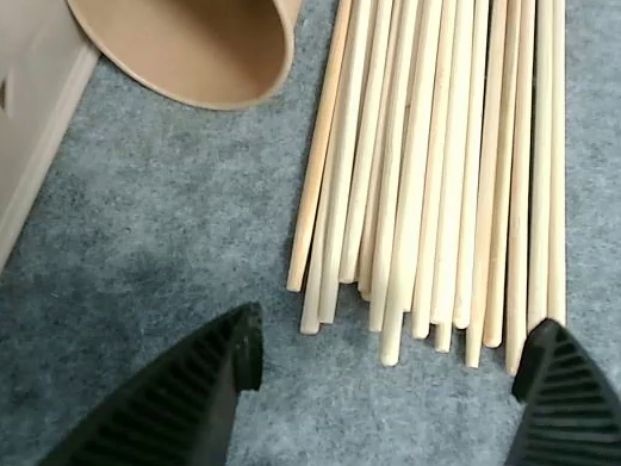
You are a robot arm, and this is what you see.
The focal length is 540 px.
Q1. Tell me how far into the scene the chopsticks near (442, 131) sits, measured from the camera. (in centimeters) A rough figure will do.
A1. 19 cm

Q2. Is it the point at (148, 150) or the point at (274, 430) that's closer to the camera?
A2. The point at (274, 430)

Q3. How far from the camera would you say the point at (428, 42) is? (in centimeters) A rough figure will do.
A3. 20 cm

